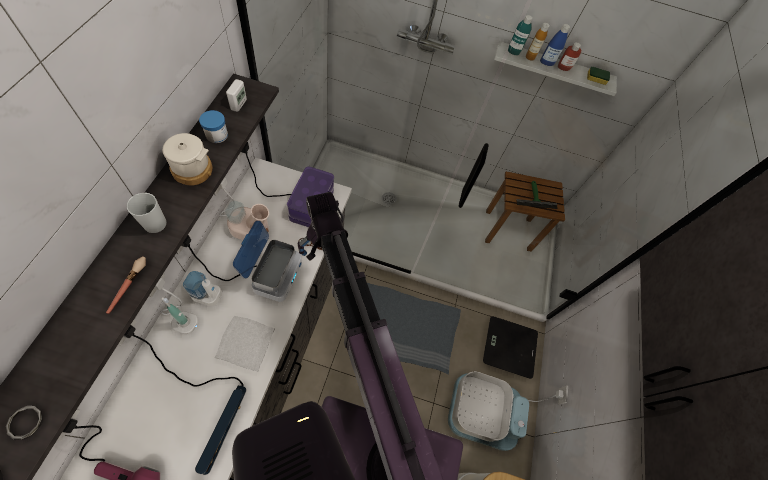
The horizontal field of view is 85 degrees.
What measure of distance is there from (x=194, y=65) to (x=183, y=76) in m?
0.059

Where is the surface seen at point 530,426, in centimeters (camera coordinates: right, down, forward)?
(79.8, 101.6, 228.2)

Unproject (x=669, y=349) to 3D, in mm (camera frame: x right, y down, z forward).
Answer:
(824, 316, 1208)

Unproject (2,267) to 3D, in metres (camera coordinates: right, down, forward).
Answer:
(-0.760, 0.055, 0.834)

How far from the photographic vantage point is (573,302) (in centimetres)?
229.6

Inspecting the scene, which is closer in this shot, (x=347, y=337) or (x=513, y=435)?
(x=347, y=337)

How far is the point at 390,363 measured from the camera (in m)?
0.901

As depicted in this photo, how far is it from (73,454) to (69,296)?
0.581 meters

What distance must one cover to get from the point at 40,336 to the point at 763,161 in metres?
2.050

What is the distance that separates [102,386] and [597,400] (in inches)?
73.50

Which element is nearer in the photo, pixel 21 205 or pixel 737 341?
pixel 21 205

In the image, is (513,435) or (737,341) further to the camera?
(513,435)

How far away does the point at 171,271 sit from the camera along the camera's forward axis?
4.867 ft

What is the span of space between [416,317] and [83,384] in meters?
1.794

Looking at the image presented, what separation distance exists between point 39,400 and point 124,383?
487 millimetres

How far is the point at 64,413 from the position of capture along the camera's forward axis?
90.6 cm

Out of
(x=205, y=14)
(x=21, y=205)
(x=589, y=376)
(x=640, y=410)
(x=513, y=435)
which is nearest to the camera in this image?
(x=21, y=205)

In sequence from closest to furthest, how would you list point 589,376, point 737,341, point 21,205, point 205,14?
point 21,205, point 737,341, point 205,14, point 589,376

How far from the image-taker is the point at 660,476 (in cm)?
109.3

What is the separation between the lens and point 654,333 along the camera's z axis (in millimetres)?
1294

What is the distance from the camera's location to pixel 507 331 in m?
2.508

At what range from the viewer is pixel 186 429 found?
52.38 inches

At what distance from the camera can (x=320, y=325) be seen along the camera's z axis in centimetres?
241.0
